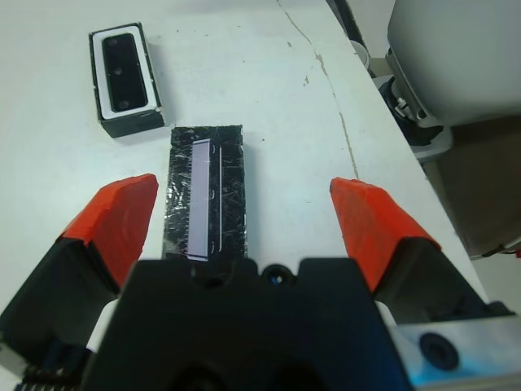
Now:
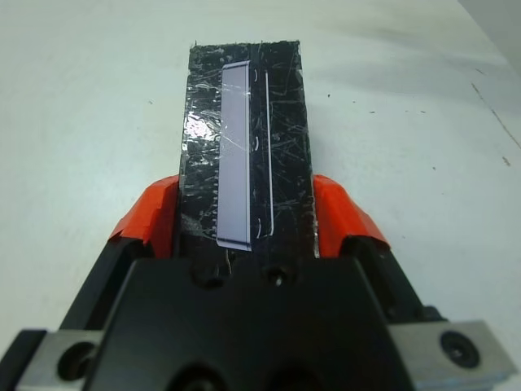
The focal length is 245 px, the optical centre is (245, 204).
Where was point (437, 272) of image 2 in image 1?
[253, 102]
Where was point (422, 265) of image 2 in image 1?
[246, 102]
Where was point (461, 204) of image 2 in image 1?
[268, 64]
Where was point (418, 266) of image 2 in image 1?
[243, 103]
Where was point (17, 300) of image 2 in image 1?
[38, 182]
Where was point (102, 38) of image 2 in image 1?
[14, 25]
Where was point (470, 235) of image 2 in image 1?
[272, 79]
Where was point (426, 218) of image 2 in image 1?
[248, 78]
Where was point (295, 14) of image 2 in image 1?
out of view
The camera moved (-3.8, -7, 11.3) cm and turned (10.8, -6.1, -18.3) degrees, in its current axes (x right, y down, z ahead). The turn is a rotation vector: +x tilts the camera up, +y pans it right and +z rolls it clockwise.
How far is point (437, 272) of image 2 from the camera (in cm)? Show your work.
Same point in image 1: (253, 102)
Lens distortion: small
Without the rotation = (253, 102) rotated by (-10.8, 6.1, 18.3) degrees = (301, 162)
Disparity in x = 301 - 437 = -136 px
Pixels from centre = 301 - 245 = 56 px
Depth = (focal length × move right - pixels from centre × move ahead) / disparity = (245 × (-3.8) - 56 × 11.3) / (-136) = (-931 - 632.8) / (-136) = -1563.8 / (-136) = 11.5 cm
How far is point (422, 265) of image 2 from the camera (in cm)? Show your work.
Same point in image 1: (246, 102)
Lens distortion: small
Without the rotation = (246, 102) rotated by (-10.8, 6.1, 18.3) degrees = (295, 160)
Disparity in x = 295 - 422 = -127 px
Pixels from centre = 295 - 245 = 50 px
Depth = (focal length × move right - pixels from centre × move ahead) / disparity = (245 × (-3.8) - 50 × 11.3) / (-127) = (-931 - 565) / (-127) = -1496 / (-127) = 11.8 cm
